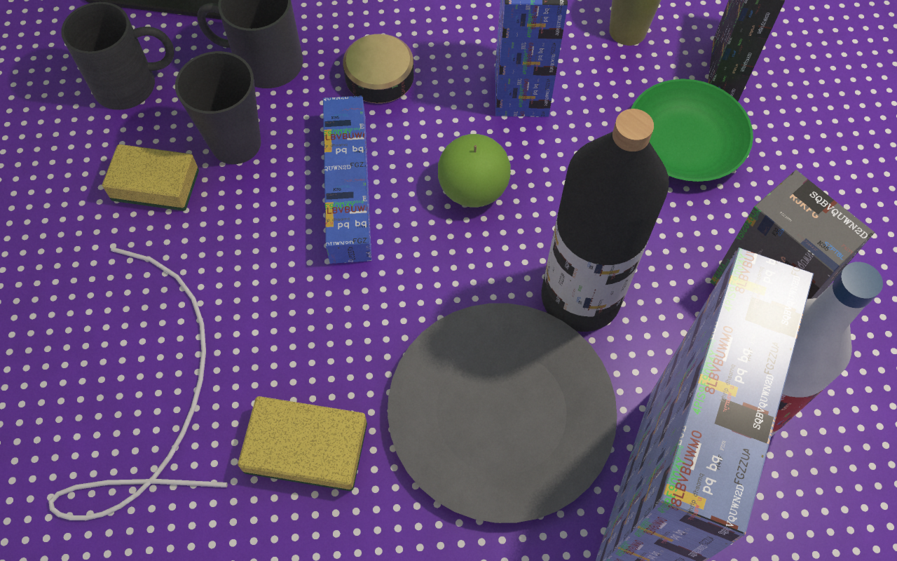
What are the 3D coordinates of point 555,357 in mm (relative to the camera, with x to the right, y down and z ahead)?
(112, 81, 953)

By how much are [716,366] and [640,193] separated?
0.614ft

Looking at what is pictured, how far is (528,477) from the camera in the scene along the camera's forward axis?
899mm

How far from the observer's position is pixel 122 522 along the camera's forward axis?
884 mm

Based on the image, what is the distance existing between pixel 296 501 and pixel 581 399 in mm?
303

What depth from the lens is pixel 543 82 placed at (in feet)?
3.421

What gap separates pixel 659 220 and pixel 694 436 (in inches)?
18.75

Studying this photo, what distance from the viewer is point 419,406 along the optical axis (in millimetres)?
927

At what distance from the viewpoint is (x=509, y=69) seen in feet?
3.359

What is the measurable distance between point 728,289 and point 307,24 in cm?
72.2

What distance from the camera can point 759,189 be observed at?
41.60 inches

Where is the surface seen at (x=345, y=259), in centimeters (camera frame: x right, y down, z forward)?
(-11.4, -2.3, 100.5)

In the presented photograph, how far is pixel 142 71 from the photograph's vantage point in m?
1.081

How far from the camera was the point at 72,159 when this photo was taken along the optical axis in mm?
1071

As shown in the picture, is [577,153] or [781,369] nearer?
[781,369]

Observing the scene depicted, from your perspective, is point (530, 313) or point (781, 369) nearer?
point (781, 369)

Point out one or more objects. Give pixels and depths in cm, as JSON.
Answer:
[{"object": "box", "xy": [710, 419], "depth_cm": 60.5}, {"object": "mug", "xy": [118, 64], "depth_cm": 103.9}]
